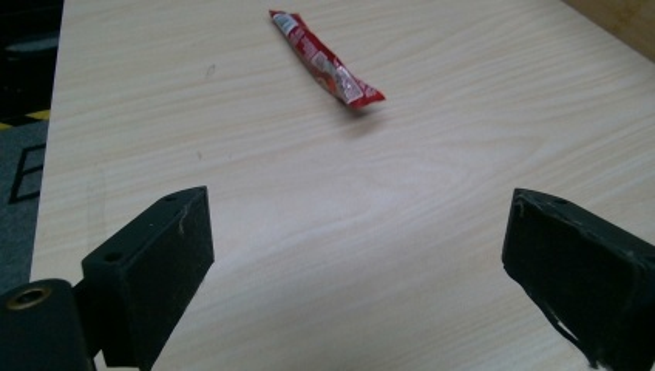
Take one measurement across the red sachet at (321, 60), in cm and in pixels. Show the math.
Real size ~ 2.2 cm
Endpoints: (310, 72), (331, 51)
Size in the image = sqrt((331 - 310)**2 + (72 - 51)**2) = 30 px
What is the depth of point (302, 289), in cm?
16.2
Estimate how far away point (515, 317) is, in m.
0.154
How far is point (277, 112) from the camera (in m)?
0.229
